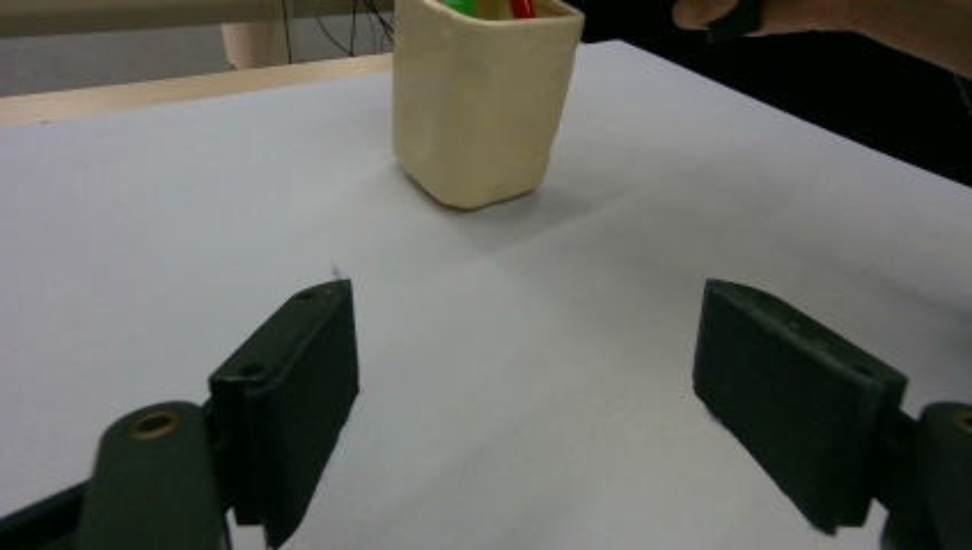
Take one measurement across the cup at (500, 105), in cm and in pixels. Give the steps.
Physical span ≈ 10.0 cm
Edge pixels: (393, 105), (562, 105)
Span in the image = 562 − 393 = 169 px
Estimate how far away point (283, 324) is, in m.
0.081
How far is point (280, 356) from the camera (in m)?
0.071
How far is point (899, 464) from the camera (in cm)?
6.4
